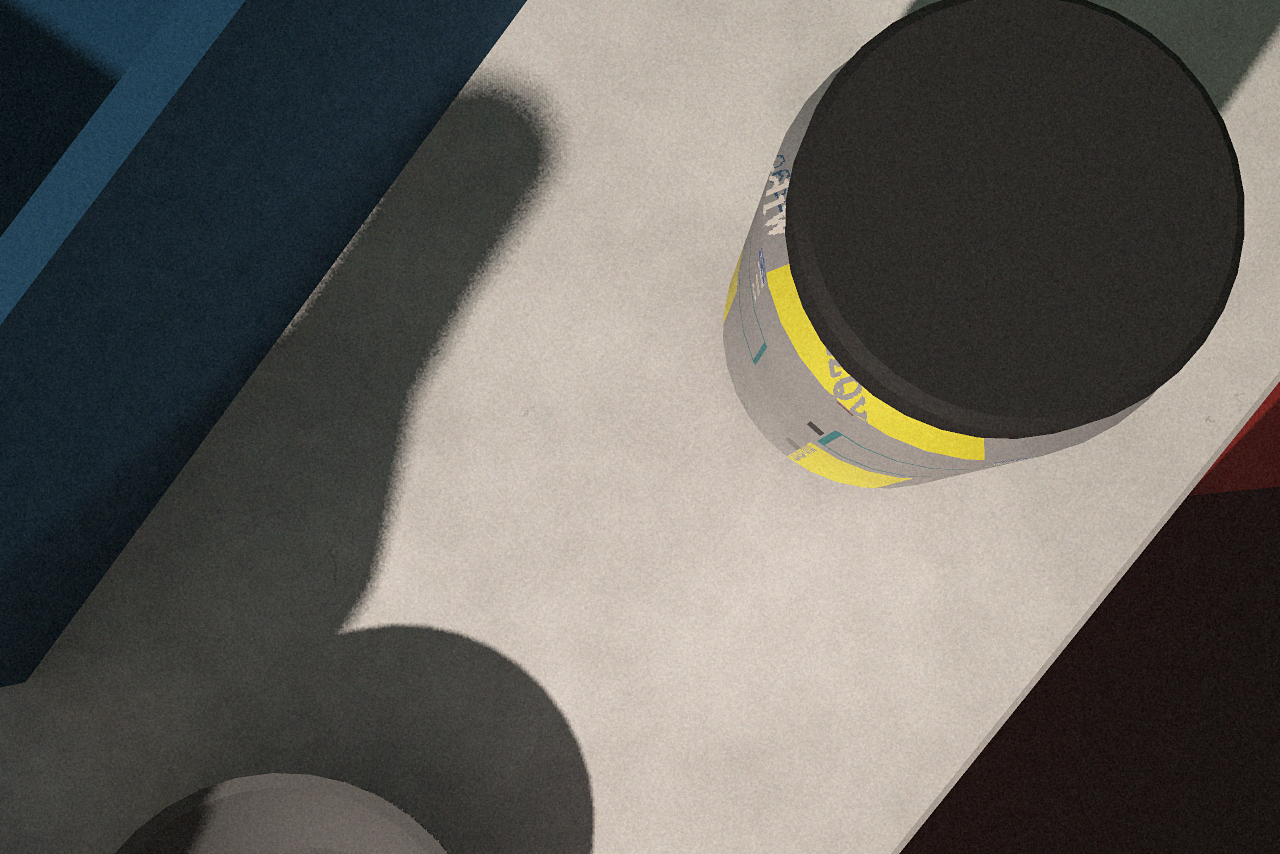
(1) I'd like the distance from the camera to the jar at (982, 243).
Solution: 207 mm
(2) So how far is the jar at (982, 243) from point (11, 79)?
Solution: 244 mm
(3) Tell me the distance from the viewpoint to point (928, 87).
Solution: 209 mm
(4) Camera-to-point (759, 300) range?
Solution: 242 mm
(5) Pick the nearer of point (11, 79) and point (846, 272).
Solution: point (846, 272)
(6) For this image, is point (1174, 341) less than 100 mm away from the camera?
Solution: no
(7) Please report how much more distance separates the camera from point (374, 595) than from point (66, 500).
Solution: 49 mm
